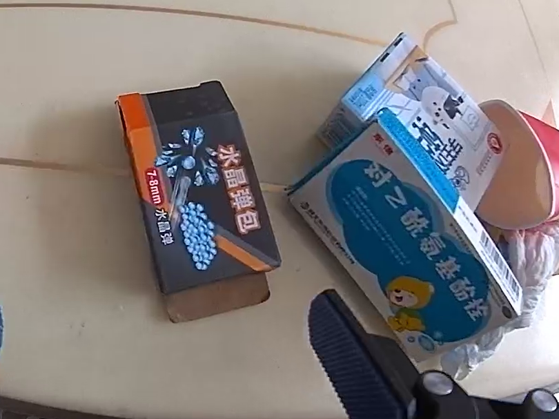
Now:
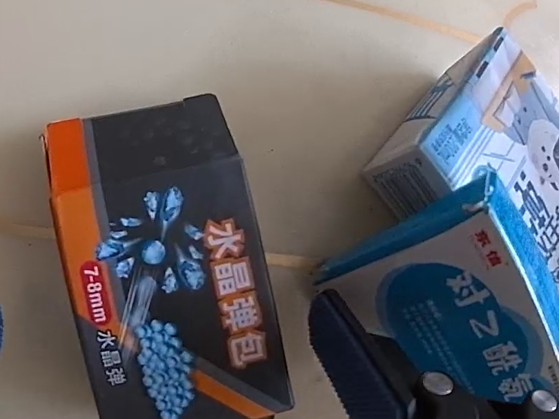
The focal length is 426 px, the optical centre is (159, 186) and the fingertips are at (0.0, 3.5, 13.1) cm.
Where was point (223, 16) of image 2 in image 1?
[219, 38]
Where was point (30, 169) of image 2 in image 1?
[101, 131]
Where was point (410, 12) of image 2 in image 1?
[350, 33]
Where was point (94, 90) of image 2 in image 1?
[142, 82]
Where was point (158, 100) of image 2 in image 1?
[184, 85]
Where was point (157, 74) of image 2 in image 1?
[182, 73]
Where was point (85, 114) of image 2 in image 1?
[141, 91]
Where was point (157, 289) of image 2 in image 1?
[191, 183]
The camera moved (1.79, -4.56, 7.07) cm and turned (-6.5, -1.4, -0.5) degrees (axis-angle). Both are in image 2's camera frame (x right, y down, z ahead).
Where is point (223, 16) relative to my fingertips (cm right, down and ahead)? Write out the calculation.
Match in image 1: (219, 38)
Lens distortion: large, but it has little effect on this depth
Without the rotation = (219, 38) rotated by (6.5, 1.4, 0.5) degrees = (234, -19)
Disparity in y = -19 - 16 = -35 px
Pixels from centre = -19 - 186 = -205 px
Depth = (focal length * move down - pixels from centre * move ahead) / disparity = (426 * (-4.56) - (-205) * 7.07) / (-35) = (-1942.56 - (-1449.35)) / (-35) = -493.21 / (-35) = 14.1 cm
Right of the camera: about 2.3 cm
Down from the camera: about -6.0 cm
Offset = (right, down, depth) - fingertips = (2.3, -6.0, 14.1) - (0.0, 3.5, 13.1) = (2.3, -9.5, 1.0) cm
Is that point where the fingertips would close? no
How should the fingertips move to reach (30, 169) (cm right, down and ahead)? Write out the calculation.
Match in image 1: (101, 131)
Lens distortion: small
Without the rotation = (101, 131) rotated by (6.5, 1.4, 0.5) degrees = (111, 81)
Disparity in y = 81 - 169 = -88 px
Pixels from centre = 81 - 186 = -105 px
Depth = (focal length * move down - pixels from centre * move ahead) / disparity = (426 * (-4.56) - (-105) * 7.07) / (-88) = (-1942.56 - (-742.35)) / (-88) = -1200.21 / (-88) = 13.6 cm
Right of the camera: about -4.3 cm
Down from the camera: about -0.6 cm
Offset = (right, down, depth) - fingertips = (-4.3, -0.6, 13.6) - (0.0, 3.5, 13.1) = (-4.3, -4.1, 0.5) cm
Is that point where the fingertips would close? no
